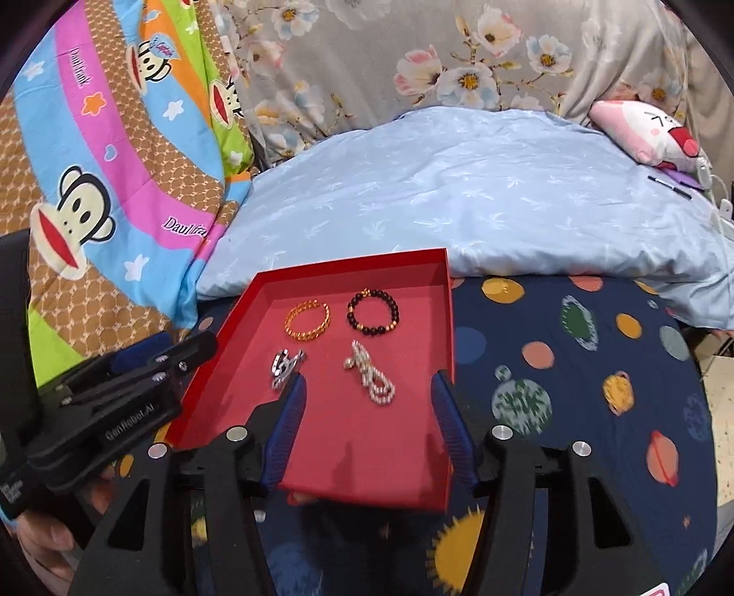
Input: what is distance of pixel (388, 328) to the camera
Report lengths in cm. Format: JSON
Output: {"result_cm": 29}
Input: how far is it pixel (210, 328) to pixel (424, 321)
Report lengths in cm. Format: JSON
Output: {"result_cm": 32}
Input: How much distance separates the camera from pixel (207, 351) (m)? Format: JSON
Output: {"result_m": 0.15}
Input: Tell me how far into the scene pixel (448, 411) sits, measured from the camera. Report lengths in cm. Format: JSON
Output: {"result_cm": 9}
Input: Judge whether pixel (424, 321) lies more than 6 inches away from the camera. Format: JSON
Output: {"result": true}
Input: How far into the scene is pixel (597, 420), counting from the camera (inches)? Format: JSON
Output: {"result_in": 6}
